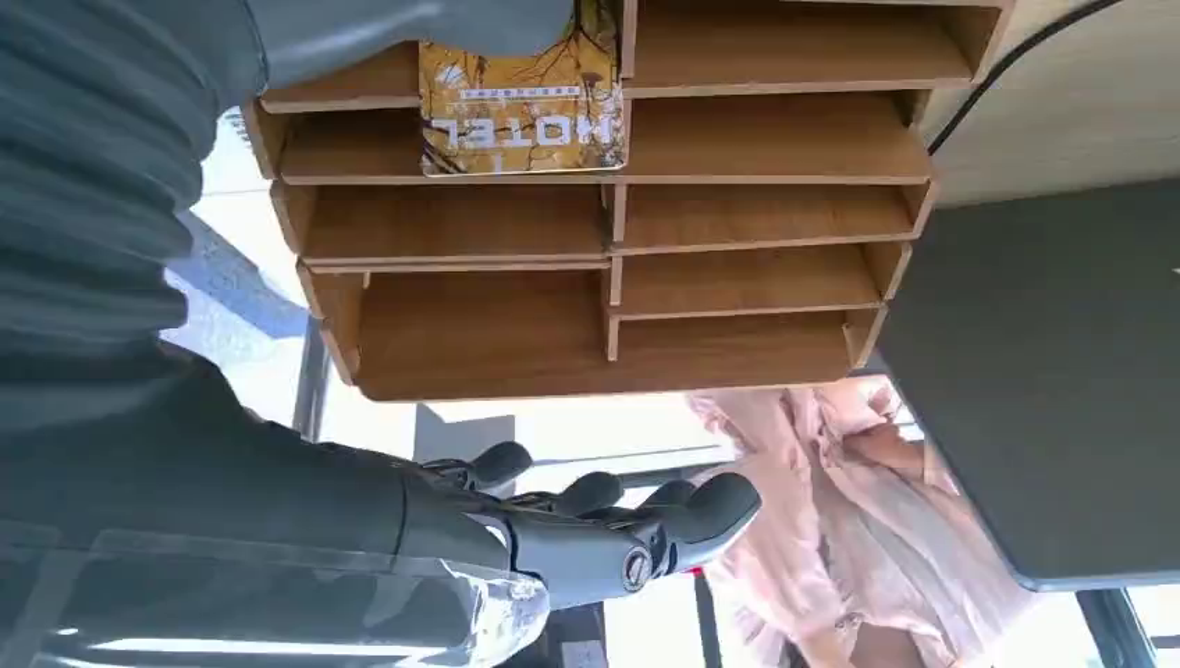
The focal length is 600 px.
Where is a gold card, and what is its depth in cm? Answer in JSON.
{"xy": [521, 105], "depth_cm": 16.0}
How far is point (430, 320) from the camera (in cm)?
24.0
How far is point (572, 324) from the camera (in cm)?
24.3
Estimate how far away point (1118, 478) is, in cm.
19.0
